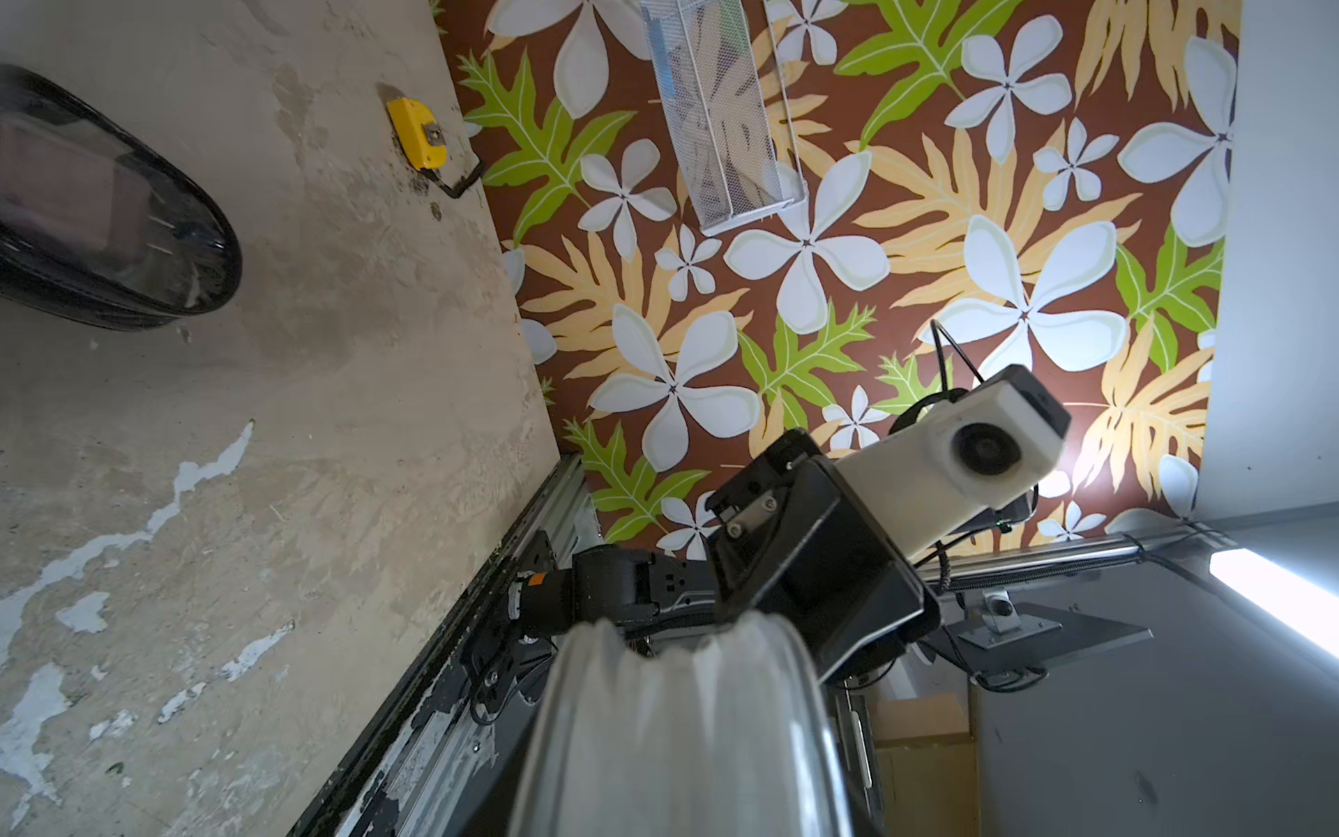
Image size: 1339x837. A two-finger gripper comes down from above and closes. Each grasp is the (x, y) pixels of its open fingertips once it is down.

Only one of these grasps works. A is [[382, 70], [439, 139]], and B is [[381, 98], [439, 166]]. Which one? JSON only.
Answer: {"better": "B", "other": "slips"}

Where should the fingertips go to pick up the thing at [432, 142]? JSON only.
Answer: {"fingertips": [[393, 89], [434, 179]]}

